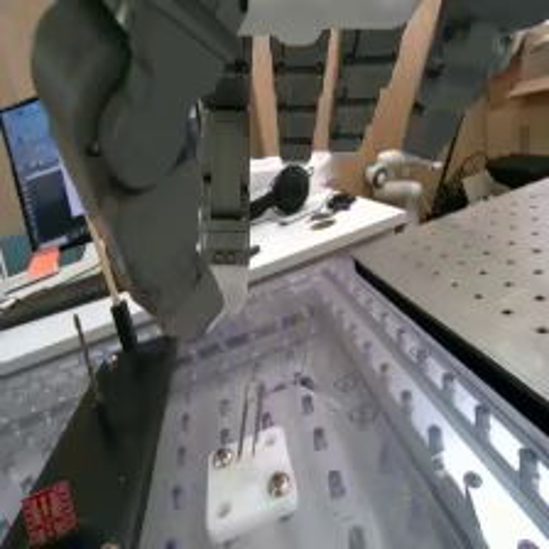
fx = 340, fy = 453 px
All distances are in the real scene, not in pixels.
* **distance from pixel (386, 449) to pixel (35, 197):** 109.6 centimeters
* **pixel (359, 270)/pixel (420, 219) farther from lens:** pixel (420, 219)
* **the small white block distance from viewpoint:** 14.8 centimeters
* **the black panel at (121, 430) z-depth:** 20.9 centimeters
